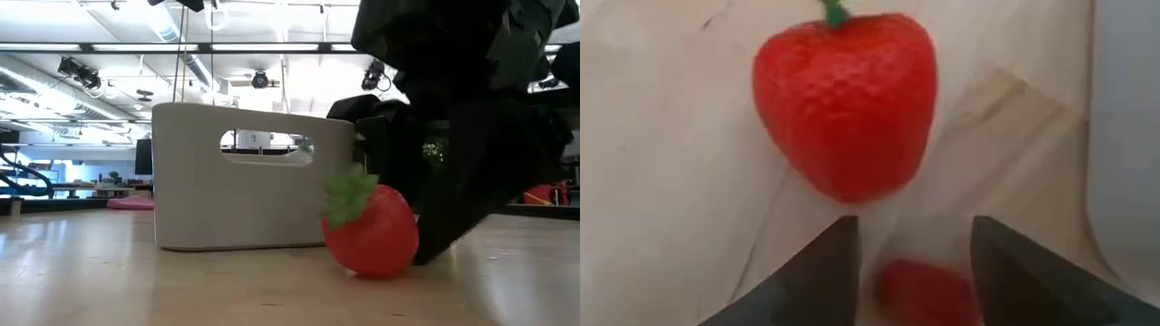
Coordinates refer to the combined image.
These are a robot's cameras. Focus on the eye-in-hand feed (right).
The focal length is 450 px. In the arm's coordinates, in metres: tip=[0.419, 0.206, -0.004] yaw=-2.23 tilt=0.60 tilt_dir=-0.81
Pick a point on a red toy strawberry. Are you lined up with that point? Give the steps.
Red toy strawberry: at (845, 101)
Going straight down, the gripper lands at: (918, 231)
Error right in the image ≈ -0.020 m
Error up in the image ≈ 0.021 m
Image right, in the arm's axes = (cos(yaw), sin(yaw)) = (cos(-2.23), sin(-2.23)) = (-0.612, -0.790)
Image up, in the arm's axes = (-sin(yaw), cos(yaw)) = (0.790, -0.612)
Move = error right × image right + error up × image up = -0.020 × (-0.612, -0.790) + 0.021 × (0.790, -0.612) = (0.029, 0.003) m
Goal = tip + move = (0.419, 0.206) + (0.029, 0.003) = (0.448, 0.209) m
Length of the move = √(0.029² + 0.003²) = 0.029 m
Lined up (within 0.02 m)? 0.029 ≥ 0.02, so no
